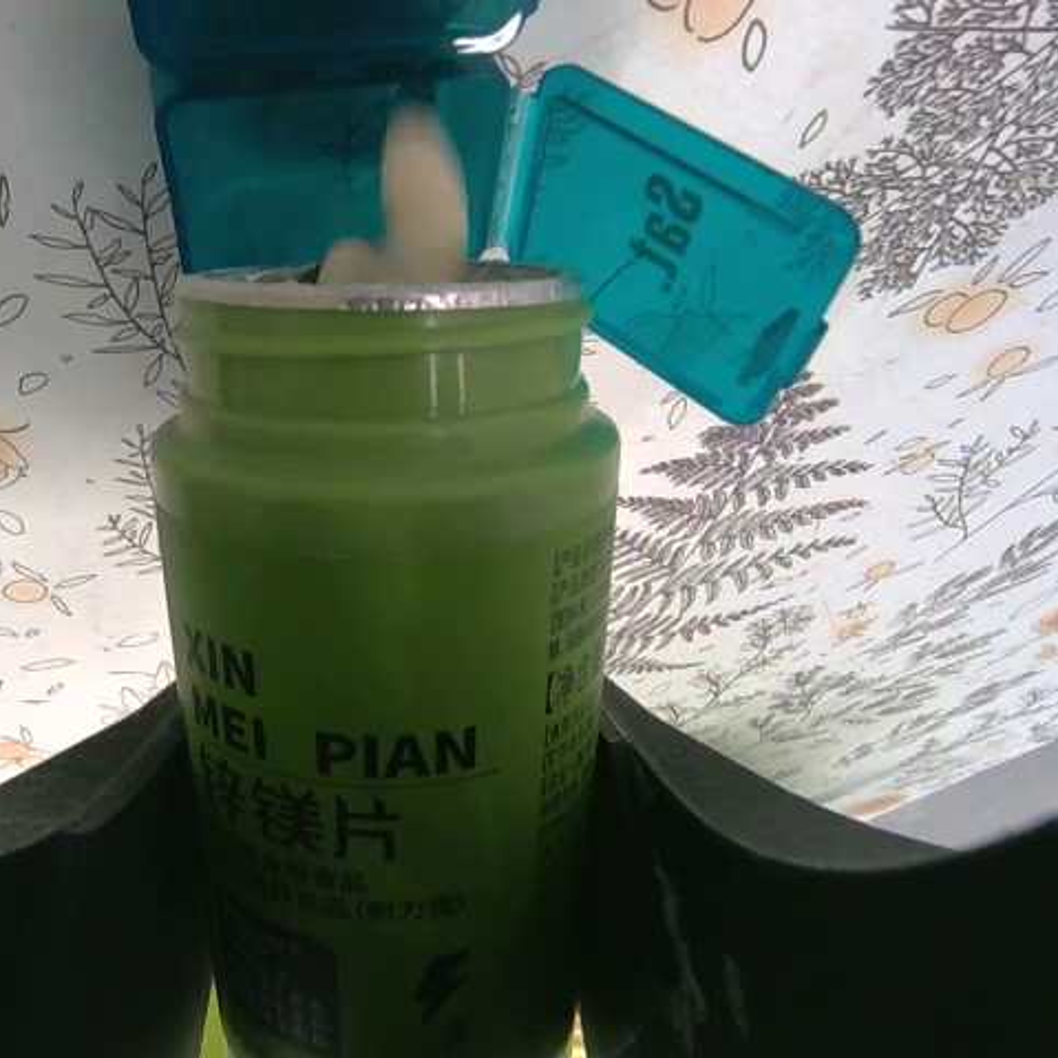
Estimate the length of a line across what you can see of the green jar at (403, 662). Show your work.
True span ≈ 4.4 cm
Opposite edges: (177, 662), (601, 662)
Apparent span = 601 - 177 = 424 px
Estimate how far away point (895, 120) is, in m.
0.130
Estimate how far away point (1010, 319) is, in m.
0.173
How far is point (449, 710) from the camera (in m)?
0.079
